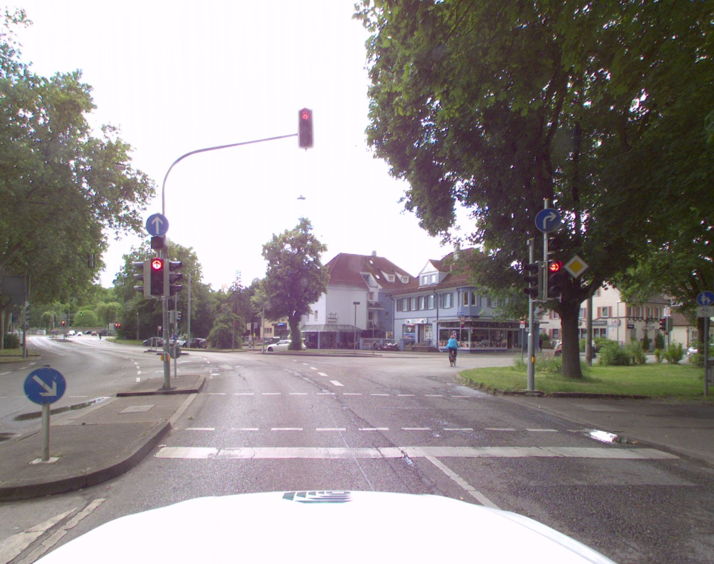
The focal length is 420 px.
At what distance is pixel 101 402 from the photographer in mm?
8855

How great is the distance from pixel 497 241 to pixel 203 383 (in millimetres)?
13067

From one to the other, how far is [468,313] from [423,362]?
2012 centimetres

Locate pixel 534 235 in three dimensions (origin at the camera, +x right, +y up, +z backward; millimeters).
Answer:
(5723, 1417, -14747)

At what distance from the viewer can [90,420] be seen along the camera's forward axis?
6.81 metres

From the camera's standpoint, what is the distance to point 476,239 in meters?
18.0

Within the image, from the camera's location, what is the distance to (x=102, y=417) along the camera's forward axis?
706 cm

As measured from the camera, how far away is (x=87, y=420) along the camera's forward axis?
681 centimetres

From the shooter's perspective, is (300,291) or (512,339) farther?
(512,339)

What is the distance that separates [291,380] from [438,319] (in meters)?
37.4

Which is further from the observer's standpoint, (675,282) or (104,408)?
(675,282)

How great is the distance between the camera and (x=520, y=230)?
1555 centimetres

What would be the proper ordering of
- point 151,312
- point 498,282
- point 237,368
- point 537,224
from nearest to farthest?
point 537,224 < point 498,282 < point 237,368 < point 151,312

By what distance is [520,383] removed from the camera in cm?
1318

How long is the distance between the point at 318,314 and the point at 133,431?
5332cm

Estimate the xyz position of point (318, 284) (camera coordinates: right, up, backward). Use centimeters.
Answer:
(-339, -27, -3497)

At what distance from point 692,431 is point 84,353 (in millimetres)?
39442

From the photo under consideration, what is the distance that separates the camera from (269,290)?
39.7 meters

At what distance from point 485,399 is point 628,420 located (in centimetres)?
305

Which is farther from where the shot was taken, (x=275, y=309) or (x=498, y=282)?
(x=275, y=309)

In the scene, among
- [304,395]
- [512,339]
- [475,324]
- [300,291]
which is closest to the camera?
[304,395]

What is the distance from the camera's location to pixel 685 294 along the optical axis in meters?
27.8

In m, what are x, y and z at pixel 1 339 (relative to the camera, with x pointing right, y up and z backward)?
(-33.53, -5.17, -35.43)
